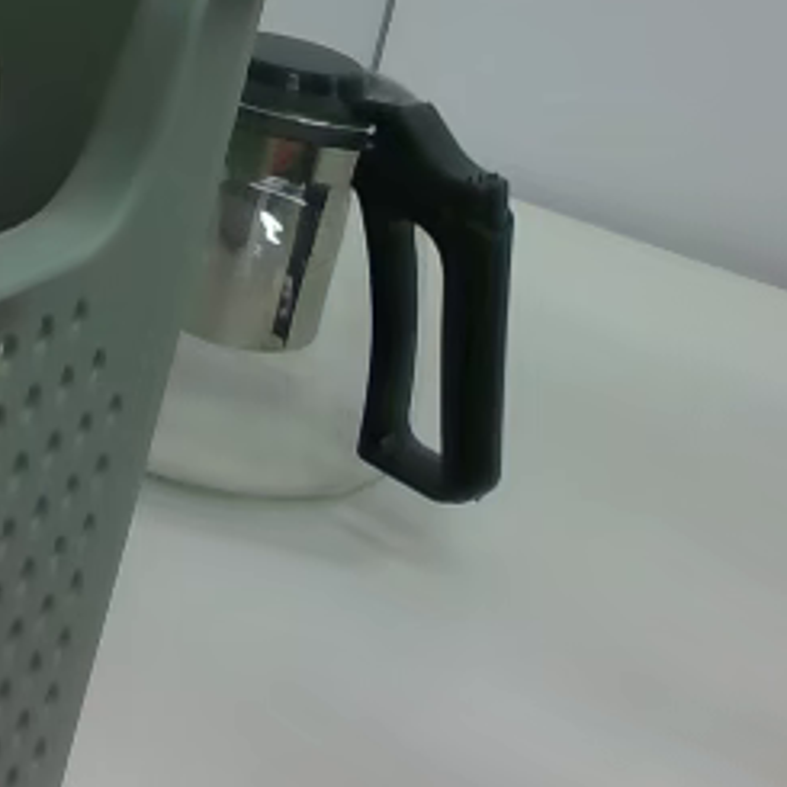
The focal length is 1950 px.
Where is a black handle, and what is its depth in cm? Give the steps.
Position in the image: (415, 181)
Edge pixels: (431, 106), (440, 498)
Span in the image = sqrt((440 - 431)**2 + (498 - 106)**2) = 392 px
Real span ~ 10.9 cm
Distance from the camera = focal length * real span / span in the image = 1950 * 10.9 / 392 = 54.2 cm
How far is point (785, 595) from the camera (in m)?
0.584
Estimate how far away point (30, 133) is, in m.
0.355
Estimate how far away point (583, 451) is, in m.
0.661
